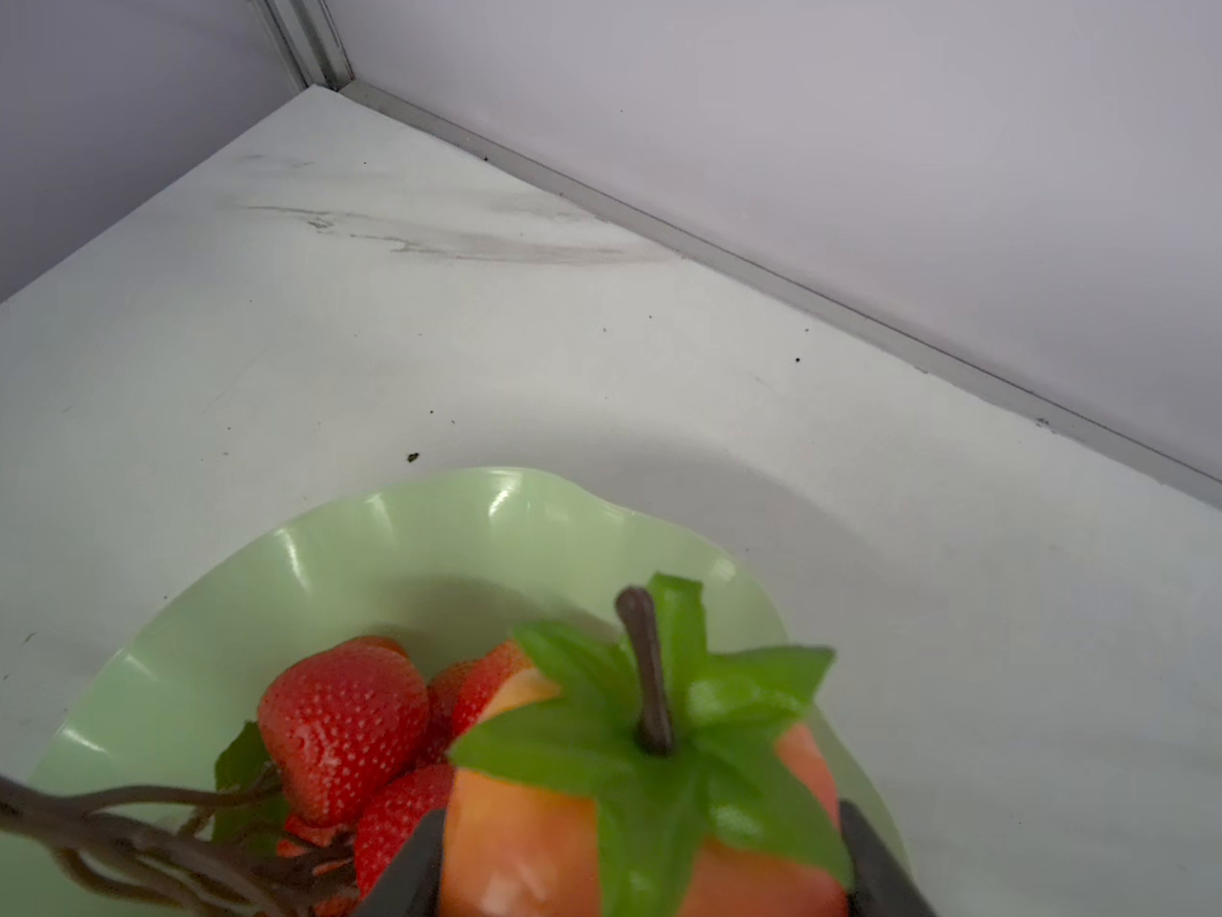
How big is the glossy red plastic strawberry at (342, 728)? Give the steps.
True size ≈ 3.7 cm
Edge pixels: (284, 671), (393, 778)
Apparent size = √((393 - 284)² + (778 - 671)²) = 153 px
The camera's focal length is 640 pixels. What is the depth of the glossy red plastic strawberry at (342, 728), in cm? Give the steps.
Depth = focal length · true size / apparent size = 640 · 3.7 / 153 = 15.5 cm
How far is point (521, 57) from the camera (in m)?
0.36
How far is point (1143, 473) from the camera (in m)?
0.25
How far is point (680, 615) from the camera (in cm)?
8.6
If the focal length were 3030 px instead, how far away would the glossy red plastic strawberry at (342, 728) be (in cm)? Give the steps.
Depth = focal length · true size / apparent size = 3030 · 3.7 / 153 = 73.3 cm
